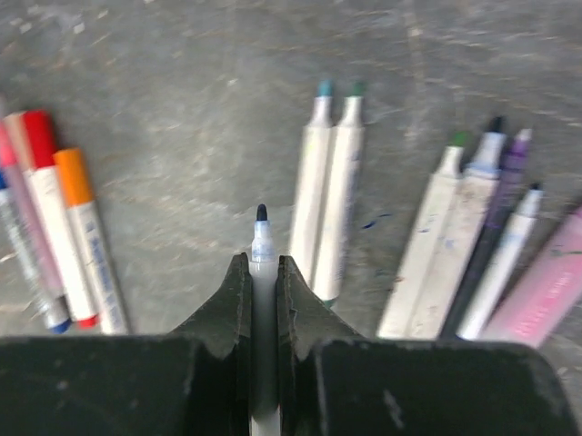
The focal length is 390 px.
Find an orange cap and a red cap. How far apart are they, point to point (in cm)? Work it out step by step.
Orange cap: at (68, 158), depth ≈ 20.9 cm
Red cap: at (36, 118), depth ≈ 20.6 cm
Difference across the image ≈ 2.6 cm
Depth difference = 20.9 - 20.6 = 0.3 cm
Straight-line distance = sqrt(difference across the image^2 + depth difference^2) = sqrt(2.6^2 + 0.3^2) = 2.6 cm
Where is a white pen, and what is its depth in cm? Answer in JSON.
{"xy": [516, 233], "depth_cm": 17.8}
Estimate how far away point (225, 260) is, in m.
0.217
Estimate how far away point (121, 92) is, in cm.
20.4
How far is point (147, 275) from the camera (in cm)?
22.9
